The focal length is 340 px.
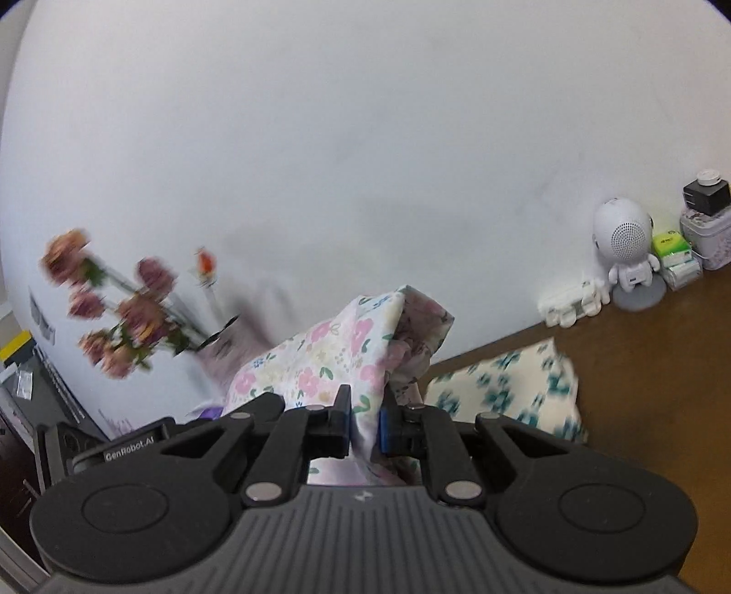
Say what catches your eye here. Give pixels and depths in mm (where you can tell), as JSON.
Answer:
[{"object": "tin", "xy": [706, 228]}, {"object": "power strip", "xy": [576, 306], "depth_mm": 399}, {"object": "white robot-shaped speaker", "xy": [628, 256], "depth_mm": 309}]

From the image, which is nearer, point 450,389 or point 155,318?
point 450,389

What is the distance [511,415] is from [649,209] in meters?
0.339

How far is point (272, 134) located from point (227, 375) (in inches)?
16.80

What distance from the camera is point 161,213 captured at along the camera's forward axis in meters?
0.614

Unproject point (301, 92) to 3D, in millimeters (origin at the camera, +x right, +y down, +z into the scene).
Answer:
(-92, -311, 411)

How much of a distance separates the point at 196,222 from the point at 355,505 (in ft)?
2.178

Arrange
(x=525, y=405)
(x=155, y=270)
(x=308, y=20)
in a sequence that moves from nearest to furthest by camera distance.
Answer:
(x=525, y=405) → (x=308, y=20) → (x=155, y=270)

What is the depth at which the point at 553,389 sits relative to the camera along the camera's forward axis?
27.2cm

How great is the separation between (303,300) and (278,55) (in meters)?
0.414

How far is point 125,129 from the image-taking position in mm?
539

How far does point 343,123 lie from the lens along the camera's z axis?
1.374 ft

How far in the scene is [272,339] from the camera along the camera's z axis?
0.671 metres

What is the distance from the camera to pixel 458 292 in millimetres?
489

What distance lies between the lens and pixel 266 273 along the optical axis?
593 millimetres

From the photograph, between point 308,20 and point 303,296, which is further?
point 303,296

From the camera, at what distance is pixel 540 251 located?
41.5 centimetres

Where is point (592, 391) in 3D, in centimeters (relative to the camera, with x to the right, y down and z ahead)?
(24.3, 8.7, 29.8)
